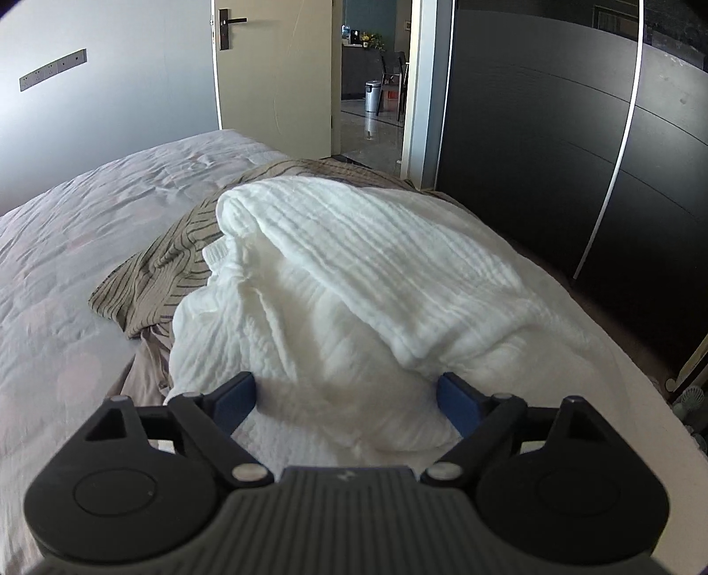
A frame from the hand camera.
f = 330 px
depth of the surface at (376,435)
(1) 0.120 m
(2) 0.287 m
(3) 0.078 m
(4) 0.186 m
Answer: 1
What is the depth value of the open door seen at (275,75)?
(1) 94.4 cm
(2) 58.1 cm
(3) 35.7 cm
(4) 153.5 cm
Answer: 4
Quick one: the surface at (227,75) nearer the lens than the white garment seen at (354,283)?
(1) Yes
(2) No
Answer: 2
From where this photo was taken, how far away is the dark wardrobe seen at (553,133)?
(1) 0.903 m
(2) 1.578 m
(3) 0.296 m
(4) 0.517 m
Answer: 1
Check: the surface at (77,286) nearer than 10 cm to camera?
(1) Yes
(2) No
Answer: 2
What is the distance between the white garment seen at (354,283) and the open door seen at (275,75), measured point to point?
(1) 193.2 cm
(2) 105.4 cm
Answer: 1
